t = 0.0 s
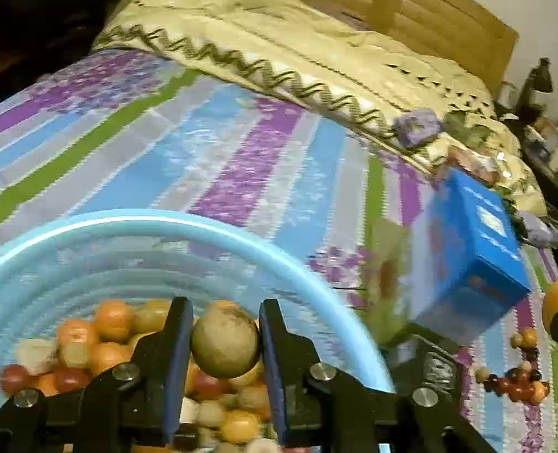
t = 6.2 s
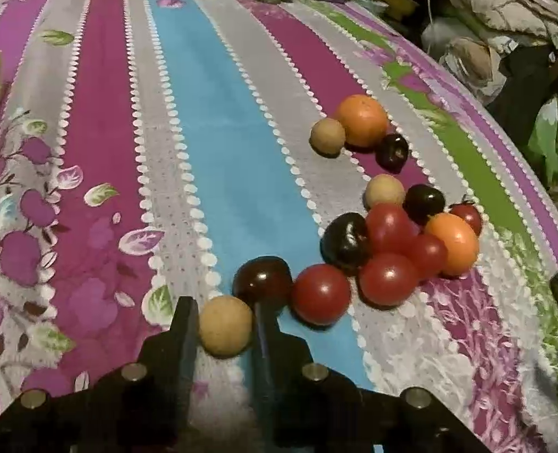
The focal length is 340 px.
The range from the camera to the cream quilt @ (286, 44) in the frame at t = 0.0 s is 35 in.
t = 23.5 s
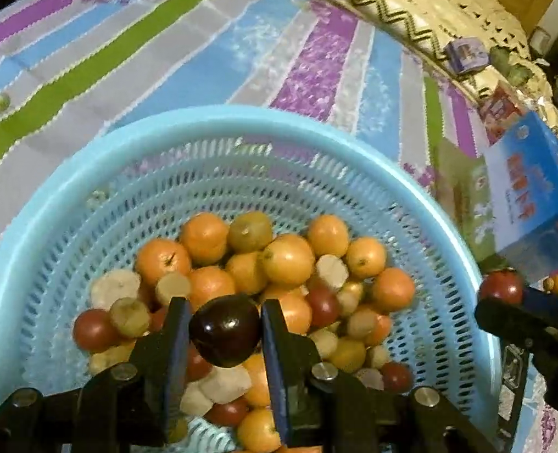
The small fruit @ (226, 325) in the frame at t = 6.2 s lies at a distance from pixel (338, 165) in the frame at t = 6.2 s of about 6 in.
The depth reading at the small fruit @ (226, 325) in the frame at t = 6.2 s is 5 in.
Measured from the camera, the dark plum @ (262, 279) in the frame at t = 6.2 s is 5 in away.
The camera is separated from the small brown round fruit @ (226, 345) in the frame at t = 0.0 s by 4 in.
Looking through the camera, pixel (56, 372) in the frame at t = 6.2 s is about 4 in away.
